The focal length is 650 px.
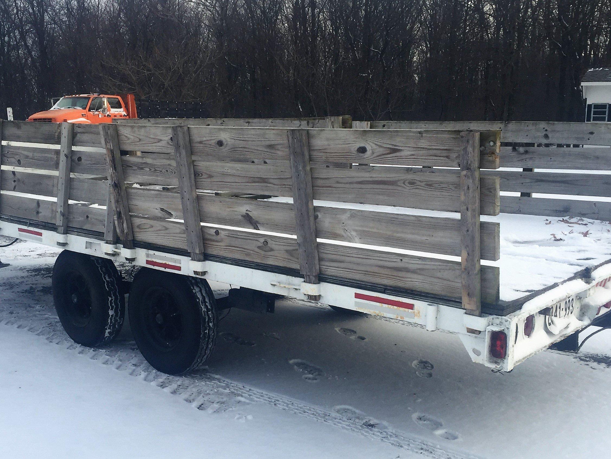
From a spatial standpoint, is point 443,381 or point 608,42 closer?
point 443,381

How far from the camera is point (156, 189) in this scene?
4.58 m

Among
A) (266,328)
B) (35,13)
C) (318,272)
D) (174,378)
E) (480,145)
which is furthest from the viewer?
(35,13)

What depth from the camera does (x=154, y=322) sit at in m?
4.71

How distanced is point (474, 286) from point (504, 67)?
99.4ft

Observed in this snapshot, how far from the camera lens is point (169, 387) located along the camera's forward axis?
4.45 m

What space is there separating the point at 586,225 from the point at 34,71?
36.8m

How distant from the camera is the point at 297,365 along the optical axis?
4.92 metres

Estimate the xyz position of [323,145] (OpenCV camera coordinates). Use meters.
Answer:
(0.10, -0.46, 3.58)

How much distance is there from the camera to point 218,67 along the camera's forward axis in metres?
30.8

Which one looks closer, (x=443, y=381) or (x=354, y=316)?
(x=443, y=381)

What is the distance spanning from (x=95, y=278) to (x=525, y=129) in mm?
3941

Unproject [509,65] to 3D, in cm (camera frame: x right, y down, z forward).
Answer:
(959, -772, 3101)

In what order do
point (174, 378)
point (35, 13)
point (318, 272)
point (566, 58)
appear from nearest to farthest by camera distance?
point (318, 272)
point (174, 378)
point (566, 58)
point (35, 13)

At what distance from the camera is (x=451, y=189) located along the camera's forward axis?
3154mm

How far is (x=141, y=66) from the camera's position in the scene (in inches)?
1103

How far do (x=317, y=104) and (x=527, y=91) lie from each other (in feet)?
33.5

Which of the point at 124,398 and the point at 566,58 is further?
the point at 566,58

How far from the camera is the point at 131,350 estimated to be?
5.16 m

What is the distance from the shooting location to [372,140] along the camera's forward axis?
11.2ft

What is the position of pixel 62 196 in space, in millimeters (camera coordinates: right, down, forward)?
(-1865, -256, 4953)

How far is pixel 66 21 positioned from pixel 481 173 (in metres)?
36.5

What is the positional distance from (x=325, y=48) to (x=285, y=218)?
1107 inches
